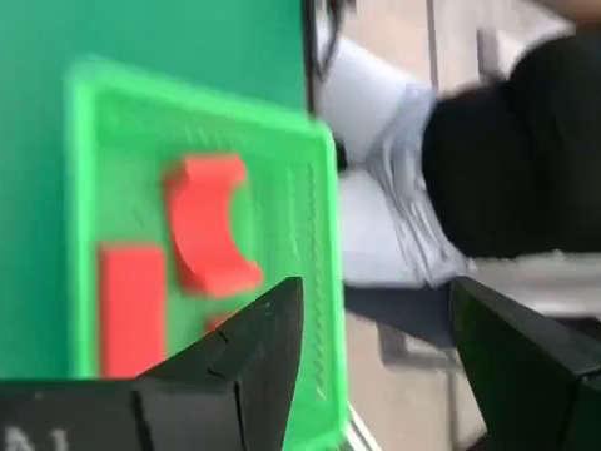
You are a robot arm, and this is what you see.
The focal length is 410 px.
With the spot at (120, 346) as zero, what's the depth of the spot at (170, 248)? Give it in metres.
0.029 m
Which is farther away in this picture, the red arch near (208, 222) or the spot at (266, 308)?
the red arch near (208, 222)
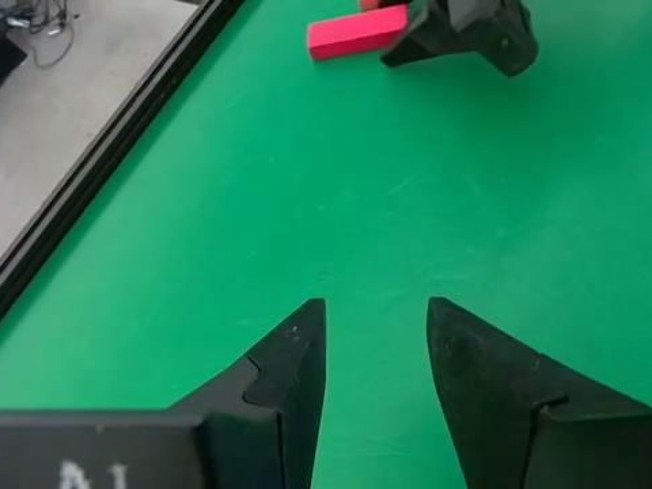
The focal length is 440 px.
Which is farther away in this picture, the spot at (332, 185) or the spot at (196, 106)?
the spot at (196, 106)
